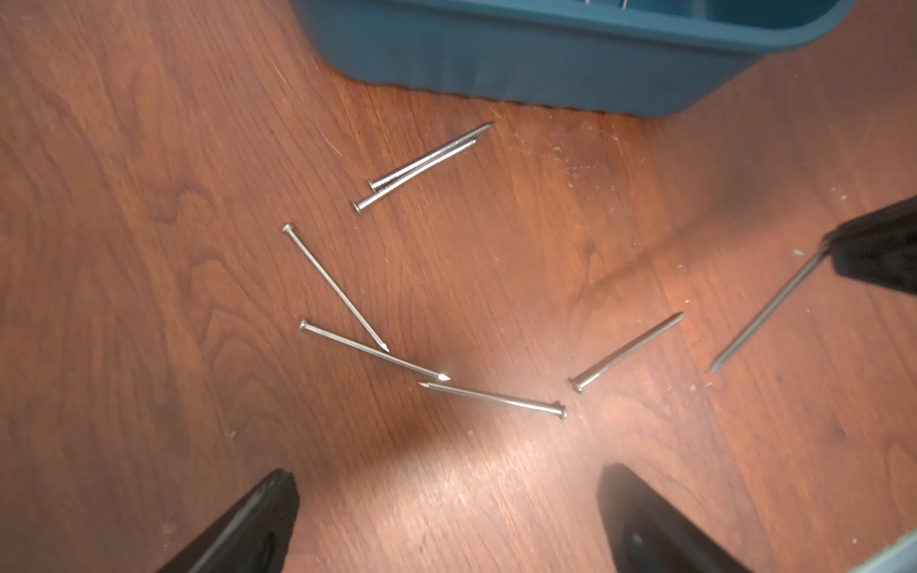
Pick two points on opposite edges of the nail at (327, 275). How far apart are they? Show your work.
Physical span ≈ 7.5 cm
Edge pixels: (285, 225), (388, 348)
Span in pixels = √((388 − 285)² + (348 − 225)²) = 160 px
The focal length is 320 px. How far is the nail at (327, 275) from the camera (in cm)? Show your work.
Depth = focal length × physical span / span in pixels = 320 × 7.5 / 160 = 15.0 cm
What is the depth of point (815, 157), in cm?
19.5
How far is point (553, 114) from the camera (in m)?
0.18
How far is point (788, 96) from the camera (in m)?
0.20
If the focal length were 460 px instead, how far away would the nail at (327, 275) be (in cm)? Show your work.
Depth = focal length × physical span / span in pixels = 460 × 7.5 / 160 = 21.6 cm
